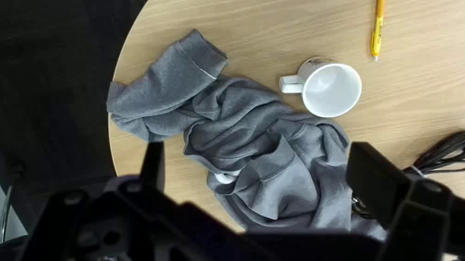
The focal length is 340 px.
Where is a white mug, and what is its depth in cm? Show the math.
Pixel: (328, 87)
Opposite edges: (299, 67), (354, 105)
Size in the image = sqrt((354 - 299)^2 + (105 - 67)^2) = 67 px
Actual size ≈ 11.3 cm
Depth = focal length * actual size / size in the image = 340 * 11.3 / 67 = 57.3 cm
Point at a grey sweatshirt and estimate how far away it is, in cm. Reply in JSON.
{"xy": [283, 167], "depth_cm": 61.9}
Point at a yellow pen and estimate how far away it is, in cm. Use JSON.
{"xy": [378, 17], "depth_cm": 59.0}
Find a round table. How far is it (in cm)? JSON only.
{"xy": [272, 3], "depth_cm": 59.3}
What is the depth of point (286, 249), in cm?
8.9
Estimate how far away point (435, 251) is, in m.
0.080
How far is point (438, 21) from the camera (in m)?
0.598
